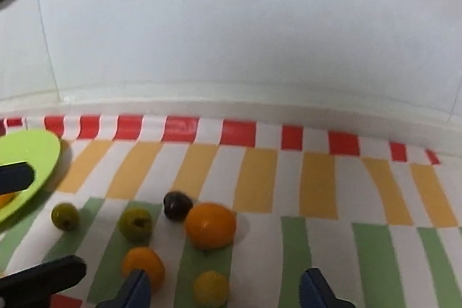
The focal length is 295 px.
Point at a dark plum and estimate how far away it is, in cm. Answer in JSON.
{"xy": [177, 204], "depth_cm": 24.7}
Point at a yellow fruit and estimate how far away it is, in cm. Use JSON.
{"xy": [209, 289], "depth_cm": 18.6}
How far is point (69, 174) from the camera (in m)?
0.31
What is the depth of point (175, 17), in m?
0.30
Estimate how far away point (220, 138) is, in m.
0.35
